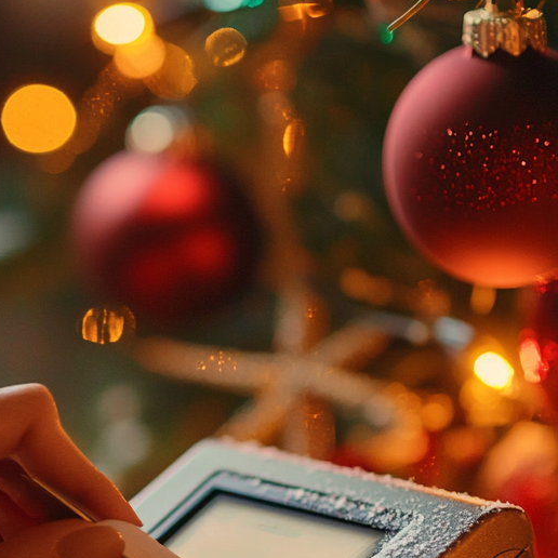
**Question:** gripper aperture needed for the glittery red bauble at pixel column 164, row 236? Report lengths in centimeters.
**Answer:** 6.3 cm

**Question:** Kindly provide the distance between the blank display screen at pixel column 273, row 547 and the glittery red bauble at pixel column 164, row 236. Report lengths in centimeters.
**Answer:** 16.2 cm

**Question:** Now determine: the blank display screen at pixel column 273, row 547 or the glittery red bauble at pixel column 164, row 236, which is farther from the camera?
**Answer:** the glittery red bauble

